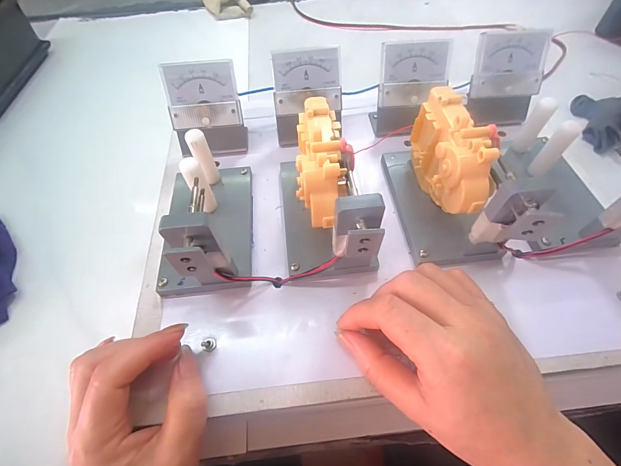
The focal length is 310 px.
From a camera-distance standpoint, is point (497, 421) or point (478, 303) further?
point (478, 303)

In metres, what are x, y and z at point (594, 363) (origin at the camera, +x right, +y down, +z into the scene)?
(0.186, 0.085, 0.205)

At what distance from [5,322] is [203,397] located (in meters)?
0.250

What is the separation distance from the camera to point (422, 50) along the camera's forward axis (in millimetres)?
290

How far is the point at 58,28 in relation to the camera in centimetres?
61.2

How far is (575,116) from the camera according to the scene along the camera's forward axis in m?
0.444

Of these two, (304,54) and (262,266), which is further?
(304,54)

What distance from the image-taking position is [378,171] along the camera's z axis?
30.2 cm

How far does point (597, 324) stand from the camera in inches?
8.64

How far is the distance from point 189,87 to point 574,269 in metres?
0.354

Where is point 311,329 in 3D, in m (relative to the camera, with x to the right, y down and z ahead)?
(0.001, 0.068, 0.221)

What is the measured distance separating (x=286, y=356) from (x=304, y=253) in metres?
0.076

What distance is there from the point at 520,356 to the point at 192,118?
0.313m

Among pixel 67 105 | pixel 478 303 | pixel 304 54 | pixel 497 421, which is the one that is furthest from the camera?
pixel 67 105

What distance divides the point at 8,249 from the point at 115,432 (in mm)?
279

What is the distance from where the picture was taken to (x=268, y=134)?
33.3 cm

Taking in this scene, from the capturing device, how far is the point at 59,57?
0.560m

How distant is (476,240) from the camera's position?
0.218 meters

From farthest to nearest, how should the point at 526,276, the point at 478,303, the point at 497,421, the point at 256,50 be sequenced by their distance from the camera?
the point at 256,50, the point at 526,276, the point at 478,303, the point at 497,421

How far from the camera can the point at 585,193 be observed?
0.268 meters

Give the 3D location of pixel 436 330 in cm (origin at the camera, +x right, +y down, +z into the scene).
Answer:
(6.7, 5.2, 16.7)

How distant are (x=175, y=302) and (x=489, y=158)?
0.778 feet

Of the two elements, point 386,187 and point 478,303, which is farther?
point 386,187
